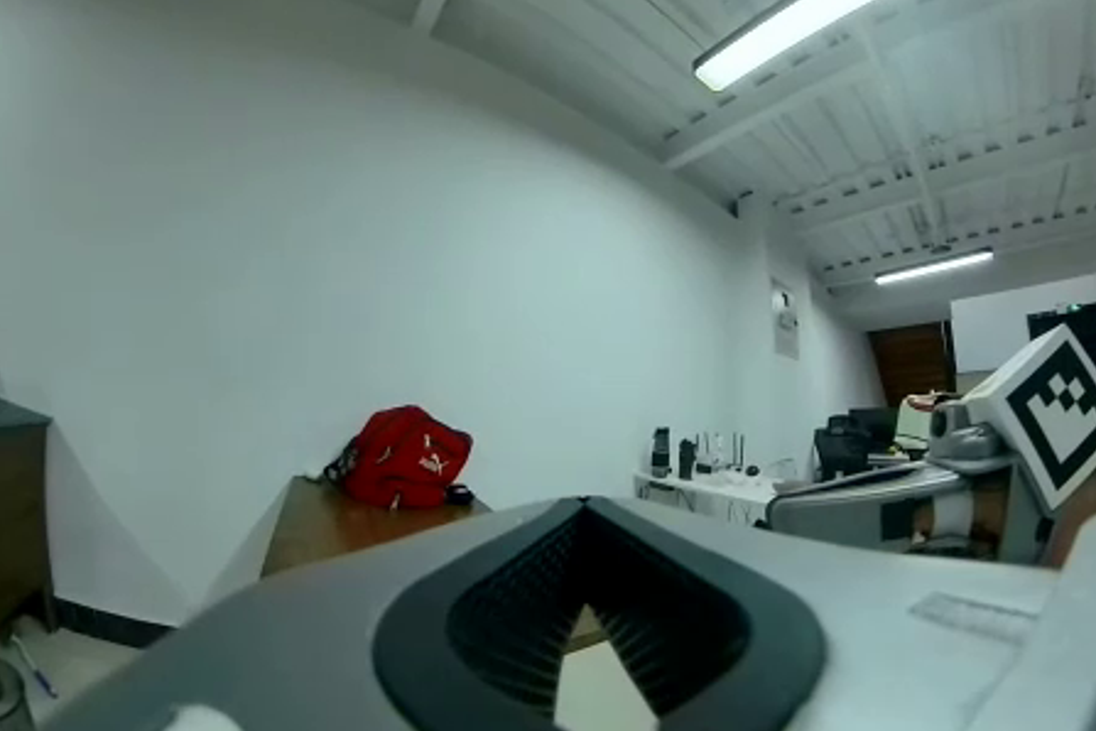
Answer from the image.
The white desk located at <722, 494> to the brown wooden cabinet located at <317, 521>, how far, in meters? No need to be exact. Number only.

1.41

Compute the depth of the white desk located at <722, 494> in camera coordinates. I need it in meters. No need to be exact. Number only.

1.38

